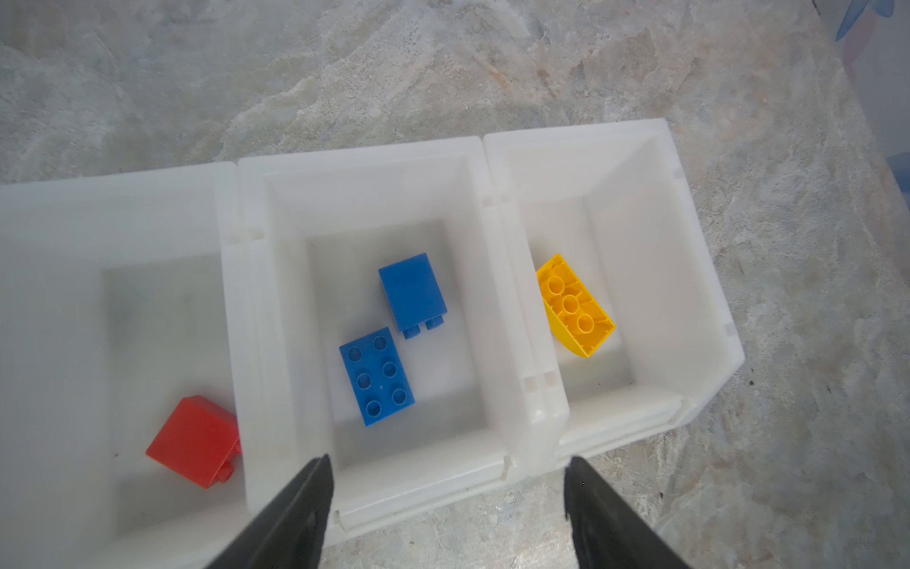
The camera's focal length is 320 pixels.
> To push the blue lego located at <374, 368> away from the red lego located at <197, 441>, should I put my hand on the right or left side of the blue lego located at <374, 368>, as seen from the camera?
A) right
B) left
B
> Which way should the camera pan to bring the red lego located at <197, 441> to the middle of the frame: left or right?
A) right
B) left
B
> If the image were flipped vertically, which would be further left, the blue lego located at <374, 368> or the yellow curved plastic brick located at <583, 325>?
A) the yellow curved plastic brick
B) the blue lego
B
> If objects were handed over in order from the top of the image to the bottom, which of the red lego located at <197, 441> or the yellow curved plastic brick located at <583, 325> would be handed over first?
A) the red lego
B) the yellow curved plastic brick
B
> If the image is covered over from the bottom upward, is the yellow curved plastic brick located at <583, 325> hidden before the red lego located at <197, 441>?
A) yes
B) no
B
